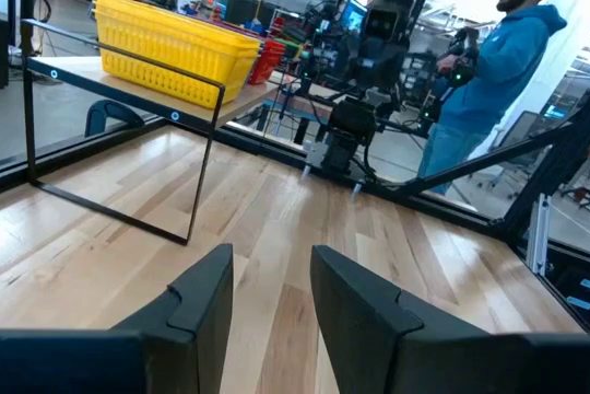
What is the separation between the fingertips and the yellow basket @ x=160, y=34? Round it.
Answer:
0.29 metres.
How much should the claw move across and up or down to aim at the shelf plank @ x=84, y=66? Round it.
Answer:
0.18 metres left, 0.06 metres up.
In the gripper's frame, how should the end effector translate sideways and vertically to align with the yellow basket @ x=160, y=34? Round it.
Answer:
0.09 metres left, 0.09 metres up.
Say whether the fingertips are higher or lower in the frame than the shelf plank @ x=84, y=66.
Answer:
Lower.
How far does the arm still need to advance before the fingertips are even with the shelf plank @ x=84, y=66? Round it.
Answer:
0.29 metres.
